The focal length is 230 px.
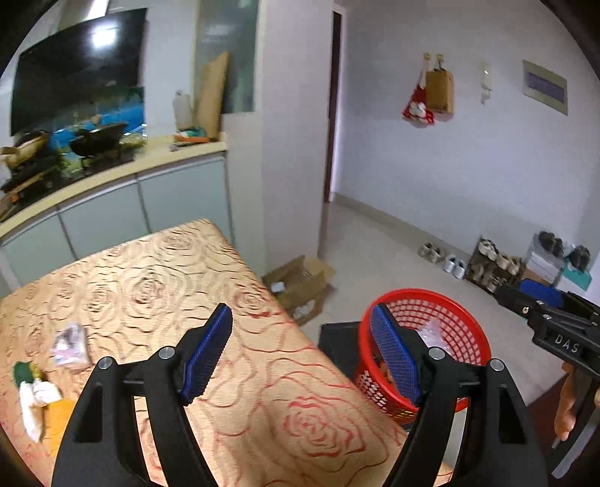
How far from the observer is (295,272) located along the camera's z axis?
3.478ft

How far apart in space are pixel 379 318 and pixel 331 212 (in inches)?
83.02

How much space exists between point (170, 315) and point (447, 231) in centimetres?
191.6

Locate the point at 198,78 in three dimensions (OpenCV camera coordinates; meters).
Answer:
(-0.563, -0.954, 0.939)

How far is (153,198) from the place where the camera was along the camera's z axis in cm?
75.6

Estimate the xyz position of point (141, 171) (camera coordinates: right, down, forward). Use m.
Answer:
(-0.590, -0.290, 0.680)

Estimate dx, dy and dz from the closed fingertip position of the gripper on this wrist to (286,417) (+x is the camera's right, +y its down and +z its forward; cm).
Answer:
(-1.2, 12.1, 4.1)

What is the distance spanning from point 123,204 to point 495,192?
2.117m

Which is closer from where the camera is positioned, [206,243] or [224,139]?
[206,243]

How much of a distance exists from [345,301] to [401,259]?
0.642m

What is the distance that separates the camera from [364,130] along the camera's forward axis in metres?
1.819

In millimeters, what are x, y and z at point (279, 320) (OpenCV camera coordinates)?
(-25, 87, 273)

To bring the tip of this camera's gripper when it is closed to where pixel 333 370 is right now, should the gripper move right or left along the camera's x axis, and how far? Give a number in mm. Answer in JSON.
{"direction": "right", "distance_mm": 35}

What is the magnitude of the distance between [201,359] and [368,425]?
0.183 meters

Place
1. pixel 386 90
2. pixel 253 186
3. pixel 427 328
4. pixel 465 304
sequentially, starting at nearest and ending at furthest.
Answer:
pixel 427 328 → pixel 253 186 → pixel 465 304 → pixel 386 90

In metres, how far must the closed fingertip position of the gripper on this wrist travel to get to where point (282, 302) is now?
0.804

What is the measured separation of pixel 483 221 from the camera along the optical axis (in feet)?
4.294

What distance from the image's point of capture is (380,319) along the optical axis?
3.98 inches

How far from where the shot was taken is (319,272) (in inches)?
39.83

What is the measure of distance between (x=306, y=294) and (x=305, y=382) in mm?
781

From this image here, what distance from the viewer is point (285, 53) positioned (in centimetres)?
55.7

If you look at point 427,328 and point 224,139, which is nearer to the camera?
point 427,328

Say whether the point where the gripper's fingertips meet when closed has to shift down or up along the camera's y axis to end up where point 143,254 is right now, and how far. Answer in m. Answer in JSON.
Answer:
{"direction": "up", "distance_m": 0.024}

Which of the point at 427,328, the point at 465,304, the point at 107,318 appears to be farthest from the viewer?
the point at 465,304

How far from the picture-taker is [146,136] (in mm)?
1004

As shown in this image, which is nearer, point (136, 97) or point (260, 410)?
point (260, 410)

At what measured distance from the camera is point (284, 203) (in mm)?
879
